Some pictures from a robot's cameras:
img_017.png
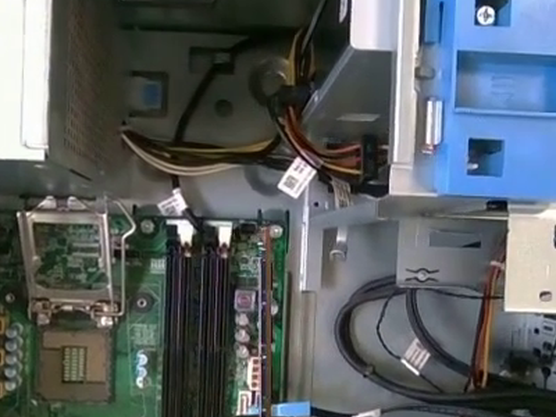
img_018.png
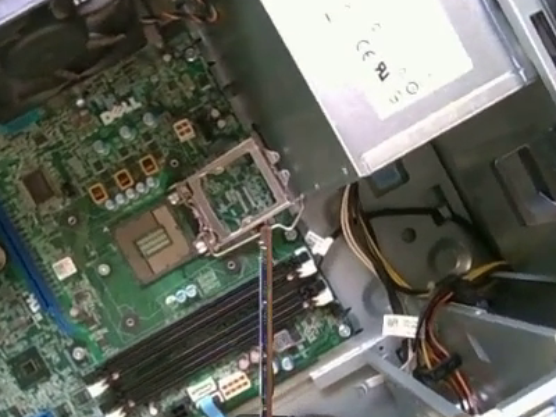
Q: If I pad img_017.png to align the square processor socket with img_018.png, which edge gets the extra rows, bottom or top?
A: bottom
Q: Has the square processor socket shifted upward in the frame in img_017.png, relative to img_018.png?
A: no
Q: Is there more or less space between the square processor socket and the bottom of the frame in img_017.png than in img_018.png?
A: less
